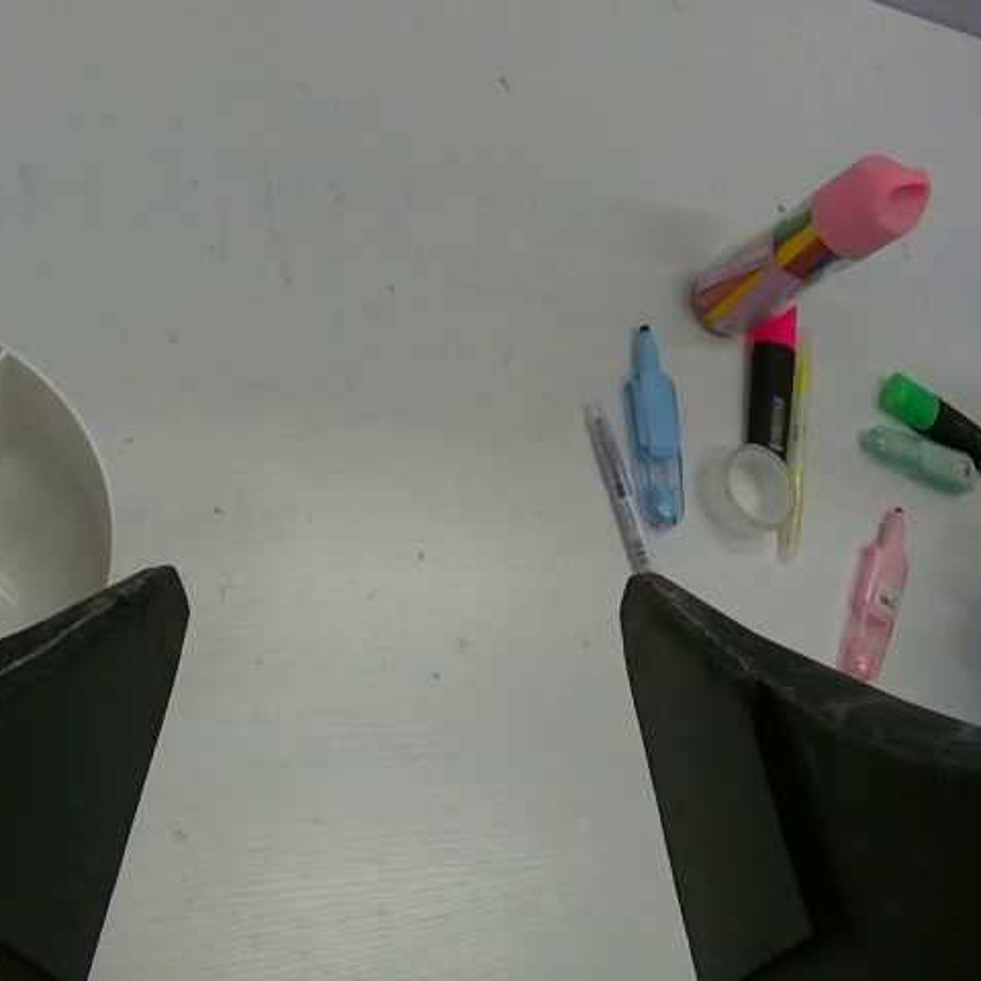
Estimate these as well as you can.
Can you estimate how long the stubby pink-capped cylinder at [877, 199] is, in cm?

The physical length of the stubby pink-capped cylinder at [877, 199] comes to roughly 13.2 cm.

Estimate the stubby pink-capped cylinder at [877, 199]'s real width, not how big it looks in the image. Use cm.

The stubby pink-capped cylinder at [877, 199] is roughly 3.9 cm across.

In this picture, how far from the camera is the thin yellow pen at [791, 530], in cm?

Seen from the camera, the thin yellow pen at [791, 530] lies at a depth of 46.0 cm.

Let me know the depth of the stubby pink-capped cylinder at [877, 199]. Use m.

In camera coordinates, the stubby pink-capped cylinder at [877, 199] has a depth of 0.365 m.

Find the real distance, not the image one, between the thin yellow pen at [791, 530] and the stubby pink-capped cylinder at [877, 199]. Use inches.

The thin yellow pen at [791, 530] and the stubby pink-capped cylinder at [877, 199] are 7.2 in apart.

